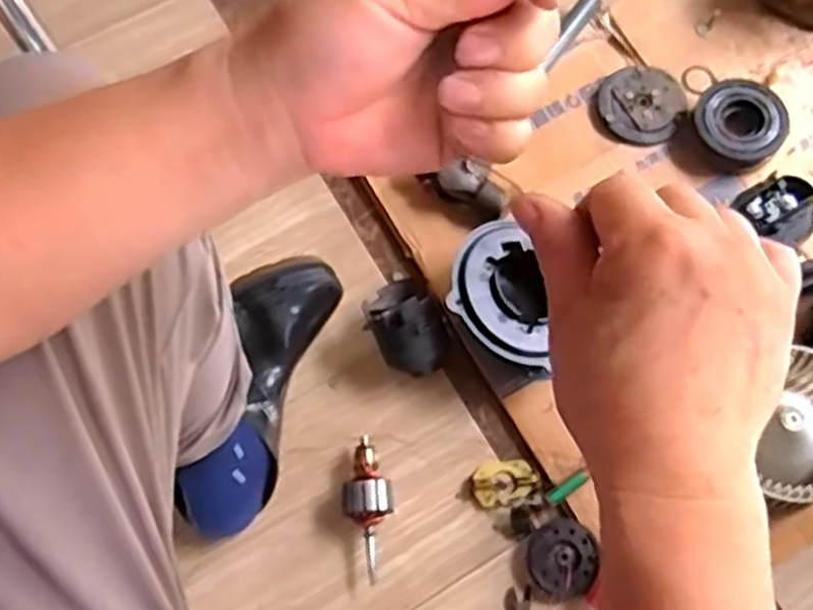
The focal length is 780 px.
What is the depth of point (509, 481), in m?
0.769
